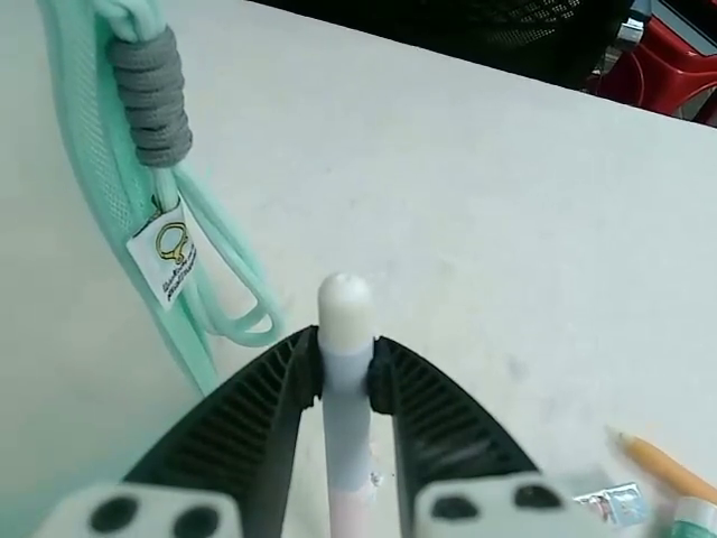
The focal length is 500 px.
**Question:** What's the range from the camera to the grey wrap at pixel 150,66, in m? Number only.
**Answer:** 0.116

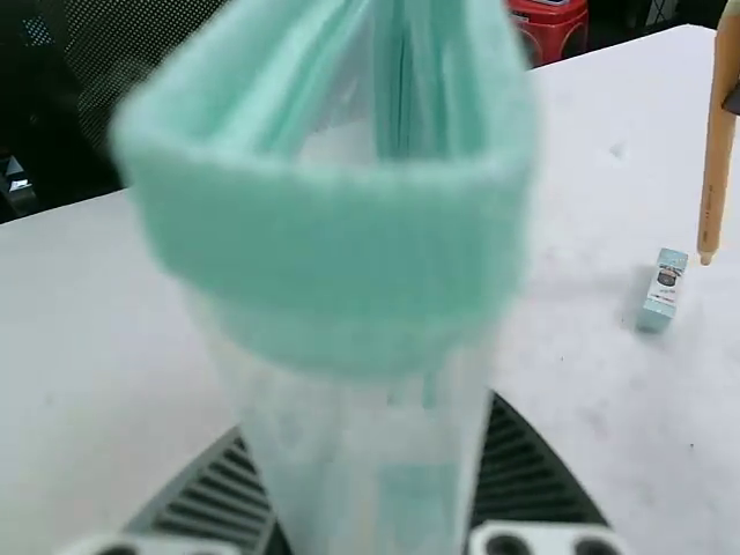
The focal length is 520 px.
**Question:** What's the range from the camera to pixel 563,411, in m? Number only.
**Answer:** 0.251

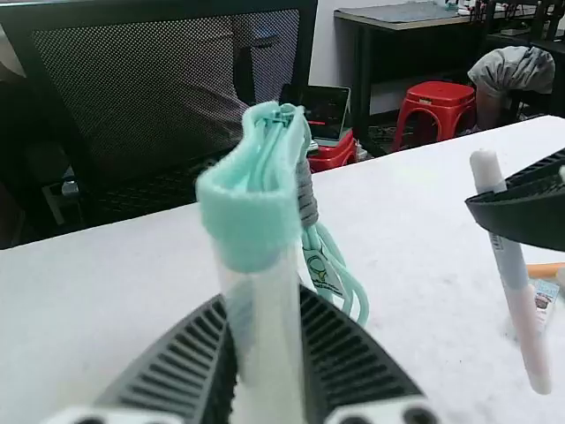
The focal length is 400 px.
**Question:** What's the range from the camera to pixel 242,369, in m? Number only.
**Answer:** 0.110

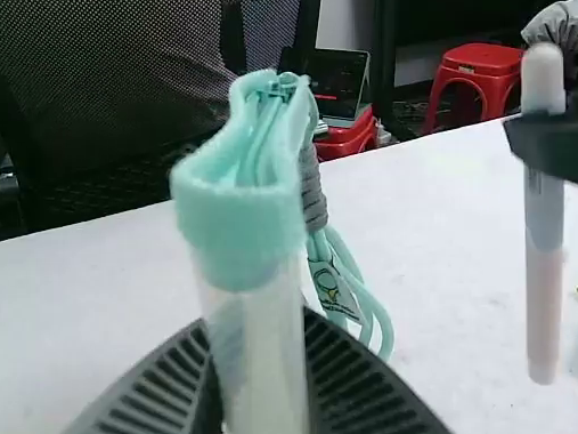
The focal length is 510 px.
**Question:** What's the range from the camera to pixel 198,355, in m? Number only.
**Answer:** 0.103

